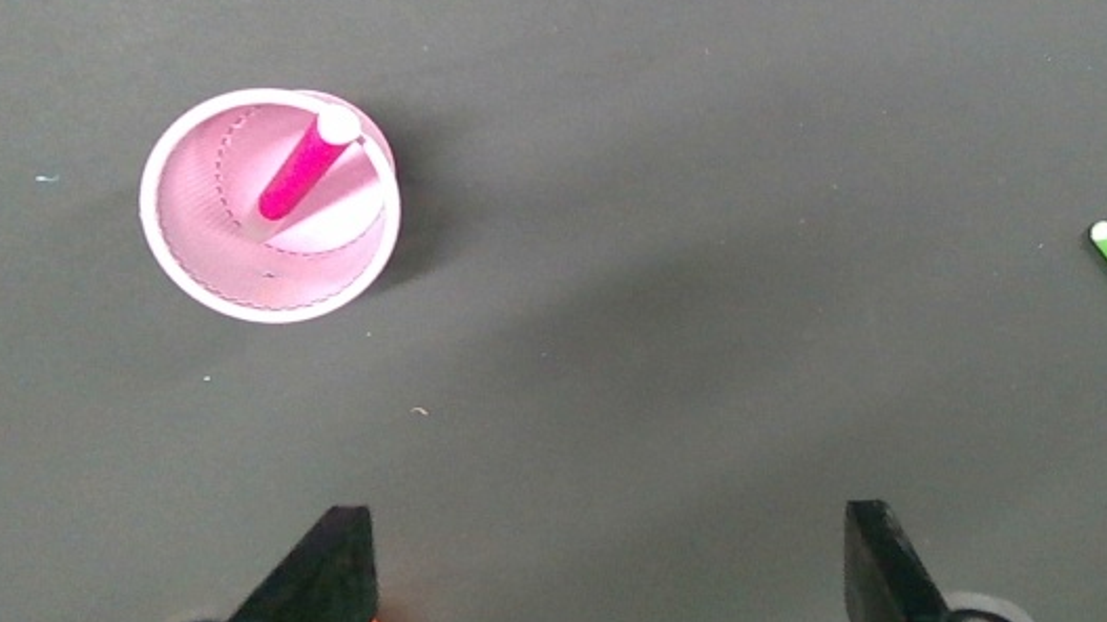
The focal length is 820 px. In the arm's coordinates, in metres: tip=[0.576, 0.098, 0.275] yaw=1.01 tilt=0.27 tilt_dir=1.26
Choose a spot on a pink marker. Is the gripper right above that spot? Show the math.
Pink marker: at (337, 129)
Spot straight below the gripper: (508, 357)
Gap right in the picture ≈ -0.073 m
Gap up in the picture ≈ 0.110 m
Picture right, in the arm's axes = (cos(yaw), sin(yaw)) = (cos(1.01), sin(1.01)) = (0.532, 0.847)
Picture up, in the arm's axes = (-sin(yaw), cos(yaw)) = (-0.847, 0.532)
Move = gap right × picture right + gap up × picture up = -0.073 × (0.532, 0.847) + 0.110 × (-0.847, 0.532) = (-0.132, -0.003) m
New position = tip + move = (0.576, 0.098) + (-0.132, -0.003) = (0.444, 0.095) m
Distance to move = √((-0.132)² + (-0.003)²) = 0.132 m
Lined up (within 0.02 m)? 0.132 ≥ 0.02, so no
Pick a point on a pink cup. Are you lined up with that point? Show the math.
Pink cup: at (211, 164)
Spot straight below the gripper: (508, 357)
Gap right in the picture ≈ -0.133 m
Gap up in the picture ≈ 0.099 m
Picture right, in the arm's axes = (cos(yaw), sin(yaw)) = (cos(1.01), sin(1.01)) = (0.532, 0.847)
Picture up, in the arm's axes = (-sin(yaw), cos(yaw)) = (-0.847, 0.532)
Move = gap right × picture right + gap up × picture up = -0.133 × (0.532, 0.847) + 0.099 × (-0.847, 0.532) = (-0.155, -0.060) m
New position = tip + move = (0.576, 0.098) + (-0.155, -0.060) = (0.421, 0.038) m
Distance to move = √((-0.155)² + (-0.060)²) = 0.166 m
Lined up (within 0.02 m)? 0.166 ≥ 0.02, so no
